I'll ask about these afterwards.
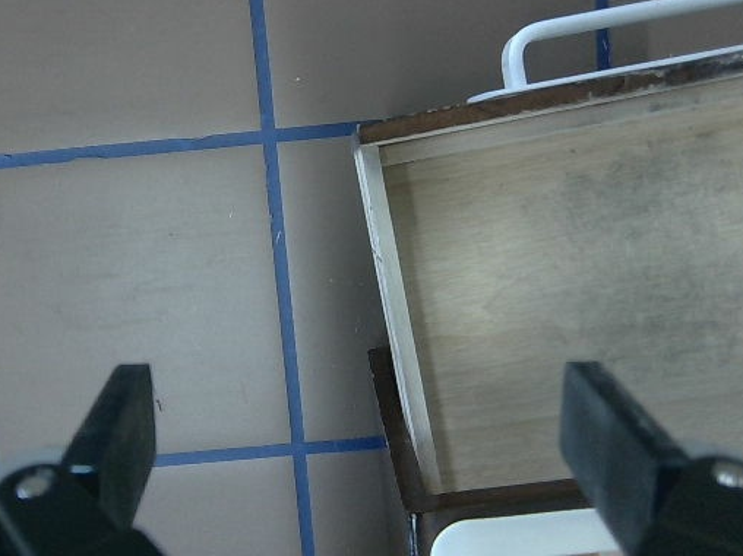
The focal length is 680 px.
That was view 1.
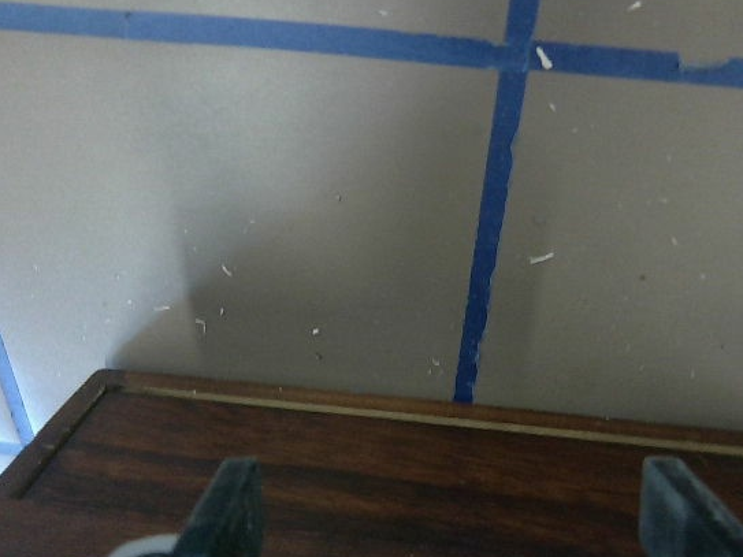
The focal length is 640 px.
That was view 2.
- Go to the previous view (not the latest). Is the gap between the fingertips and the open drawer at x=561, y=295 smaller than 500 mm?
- Yes
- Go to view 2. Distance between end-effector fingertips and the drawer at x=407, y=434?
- Around 130 mm
